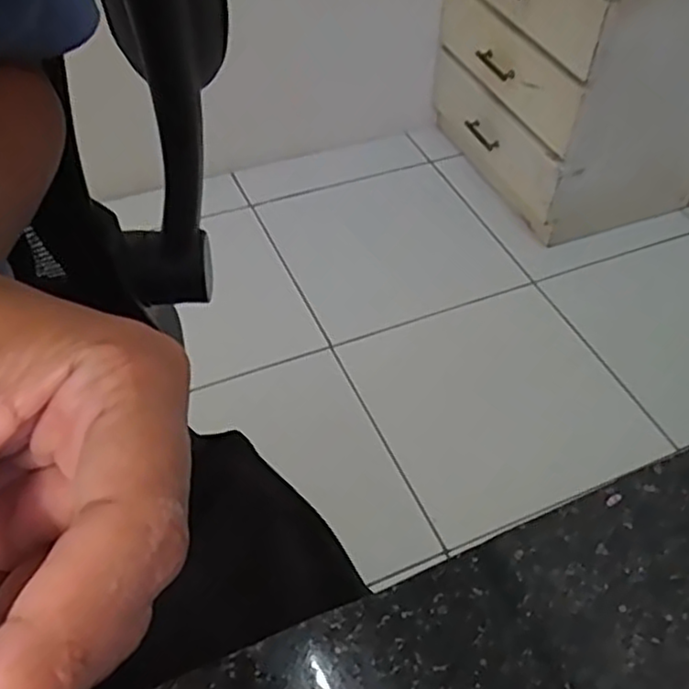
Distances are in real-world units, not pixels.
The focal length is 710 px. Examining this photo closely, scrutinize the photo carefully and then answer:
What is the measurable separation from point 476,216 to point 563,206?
0.682 ft

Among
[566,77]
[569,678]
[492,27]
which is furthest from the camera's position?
[492,27]

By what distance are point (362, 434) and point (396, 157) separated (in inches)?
31.59

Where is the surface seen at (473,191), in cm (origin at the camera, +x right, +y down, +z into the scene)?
(27.5, -32.3, 150.1)

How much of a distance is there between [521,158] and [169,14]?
1051mm

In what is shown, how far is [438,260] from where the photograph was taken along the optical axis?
1502 mm

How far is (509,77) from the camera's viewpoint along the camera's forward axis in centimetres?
132.2

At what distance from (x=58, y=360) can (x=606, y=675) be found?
11.0cm

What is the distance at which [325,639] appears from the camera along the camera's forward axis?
0.115 meters

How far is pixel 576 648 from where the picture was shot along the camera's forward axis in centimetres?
11.3

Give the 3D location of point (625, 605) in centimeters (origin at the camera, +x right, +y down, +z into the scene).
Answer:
(4.8, 4.5, 11.7)

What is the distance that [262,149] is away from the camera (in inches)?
77.08

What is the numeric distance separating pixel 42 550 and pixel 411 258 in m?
1.447

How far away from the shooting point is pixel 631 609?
11.6 cm

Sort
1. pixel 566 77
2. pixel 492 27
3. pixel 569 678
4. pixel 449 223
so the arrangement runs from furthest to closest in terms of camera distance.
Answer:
1. pixel 449 223
2. pixel 492 27
3. pixel 566 77
4. pixel 569 678

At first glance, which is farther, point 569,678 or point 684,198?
point 684,198

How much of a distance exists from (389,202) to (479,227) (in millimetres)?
258

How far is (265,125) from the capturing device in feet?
6.424

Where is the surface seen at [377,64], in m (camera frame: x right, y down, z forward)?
(0.081, -0.656, 1.697)

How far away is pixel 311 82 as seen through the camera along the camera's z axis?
185.7cm

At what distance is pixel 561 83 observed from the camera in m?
1.209

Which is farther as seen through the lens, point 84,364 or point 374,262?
point 374,262
